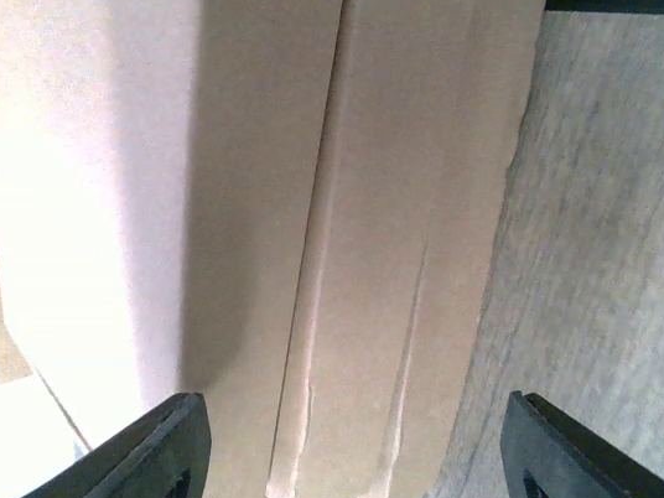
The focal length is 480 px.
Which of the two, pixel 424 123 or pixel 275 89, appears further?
pixel 424 123

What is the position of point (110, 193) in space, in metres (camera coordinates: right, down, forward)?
(-0.049, -0.012, 0.108)

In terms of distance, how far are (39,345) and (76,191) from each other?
7.8 centimetres

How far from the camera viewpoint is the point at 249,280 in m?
0.105

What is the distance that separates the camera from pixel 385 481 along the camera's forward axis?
6.51 inches

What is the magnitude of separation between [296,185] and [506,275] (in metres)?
0.084

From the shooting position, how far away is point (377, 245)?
12.1cm

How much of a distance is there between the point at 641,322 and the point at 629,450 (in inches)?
1.56

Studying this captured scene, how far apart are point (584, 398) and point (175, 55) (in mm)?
143

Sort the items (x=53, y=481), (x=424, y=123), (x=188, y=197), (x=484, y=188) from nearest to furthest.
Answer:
(x=53, y=481) → (x=188, y=197) → (x=424, y=123) → (x=484, y=188)

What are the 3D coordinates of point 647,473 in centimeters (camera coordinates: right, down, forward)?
(4.1, 3.0, 6.2)

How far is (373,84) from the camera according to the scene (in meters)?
0.101

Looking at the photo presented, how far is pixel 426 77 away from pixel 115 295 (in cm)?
8.9

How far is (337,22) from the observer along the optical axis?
3.65 inches

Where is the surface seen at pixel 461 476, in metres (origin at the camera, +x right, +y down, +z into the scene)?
(0.049, 0.086, 0.181)

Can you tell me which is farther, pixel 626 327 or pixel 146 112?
pixel 626 327

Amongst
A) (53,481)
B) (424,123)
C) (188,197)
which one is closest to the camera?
(53,481)

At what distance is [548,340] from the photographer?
5.81 inches

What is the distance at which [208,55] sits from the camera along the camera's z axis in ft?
0.267

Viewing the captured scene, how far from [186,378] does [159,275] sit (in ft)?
0.076

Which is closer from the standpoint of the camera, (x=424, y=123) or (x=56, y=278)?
(x=424, y=123)

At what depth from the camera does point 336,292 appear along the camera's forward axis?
0.120 meters

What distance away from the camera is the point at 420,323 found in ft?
0.470
